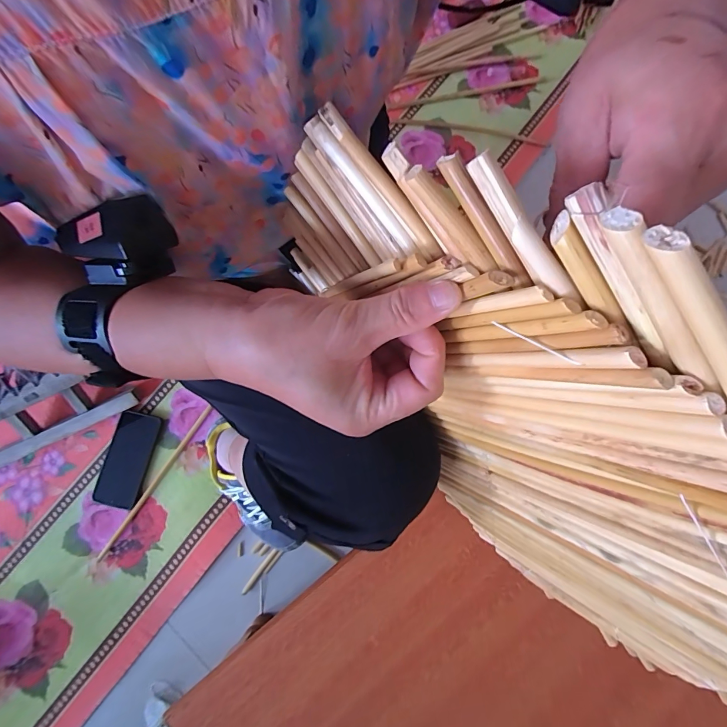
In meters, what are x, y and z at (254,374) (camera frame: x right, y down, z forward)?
(-0.052, 0.005, 0.181)

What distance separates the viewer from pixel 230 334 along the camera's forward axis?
176 mm

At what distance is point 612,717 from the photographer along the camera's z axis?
0.401 m

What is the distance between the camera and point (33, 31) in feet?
0.451

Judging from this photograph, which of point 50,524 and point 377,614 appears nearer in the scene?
point 377,614

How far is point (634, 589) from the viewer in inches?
8.37

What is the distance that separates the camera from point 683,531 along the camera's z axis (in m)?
0.153

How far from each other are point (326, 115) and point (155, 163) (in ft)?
0.330

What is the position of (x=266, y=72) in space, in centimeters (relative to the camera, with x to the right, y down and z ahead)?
(-4.9, -14.7, 19.1)

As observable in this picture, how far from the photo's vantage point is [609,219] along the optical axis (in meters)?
0.111

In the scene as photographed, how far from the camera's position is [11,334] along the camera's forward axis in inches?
9.00

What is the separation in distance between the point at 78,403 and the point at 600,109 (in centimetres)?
80.3

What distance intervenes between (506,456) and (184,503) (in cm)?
61.2

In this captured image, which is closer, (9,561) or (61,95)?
(61,95)

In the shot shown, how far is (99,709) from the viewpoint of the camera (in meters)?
0.599

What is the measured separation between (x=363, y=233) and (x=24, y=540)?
817mm

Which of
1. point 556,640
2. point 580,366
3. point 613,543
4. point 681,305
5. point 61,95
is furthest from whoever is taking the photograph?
point 556,640

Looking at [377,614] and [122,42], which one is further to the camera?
[377,614]

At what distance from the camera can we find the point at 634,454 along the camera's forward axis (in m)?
0.146

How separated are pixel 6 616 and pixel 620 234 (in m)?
0.953

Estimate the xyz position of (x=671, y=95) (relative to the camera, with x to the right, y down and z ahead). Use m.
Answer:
(0.103, -0.090, 0.127)

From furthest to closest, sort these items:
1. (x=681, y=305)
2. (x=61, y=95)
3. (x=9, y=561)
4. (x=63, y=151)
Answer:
(x=9, y=561), (x=63, y=151), (x=61, y=95), (x=681, y=305)

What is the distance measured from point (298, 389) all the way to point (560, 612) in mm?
433
